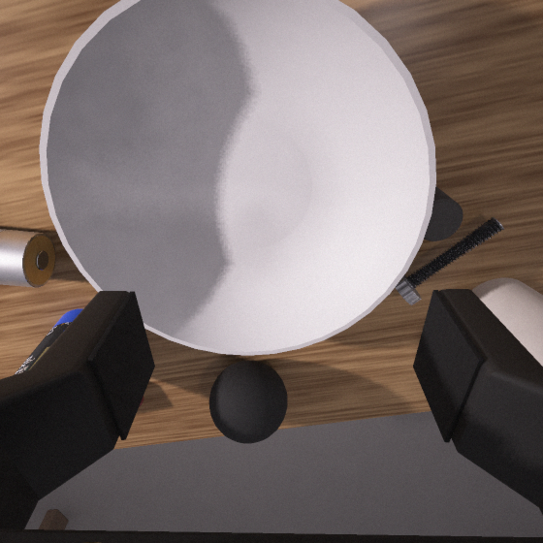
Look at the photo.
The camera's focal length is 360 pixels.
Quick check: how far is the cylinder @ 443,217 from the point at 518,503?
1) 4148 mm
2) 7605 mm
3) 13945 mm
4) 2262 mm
4) 2262 mm
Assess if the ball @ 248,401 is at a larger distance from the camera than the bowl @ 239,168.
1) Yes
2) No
1) Yes
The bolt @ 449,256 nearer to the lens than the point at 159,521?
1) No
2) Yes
2) Yes
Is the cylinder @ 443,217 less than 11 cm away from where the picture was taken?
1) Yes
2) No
2) No
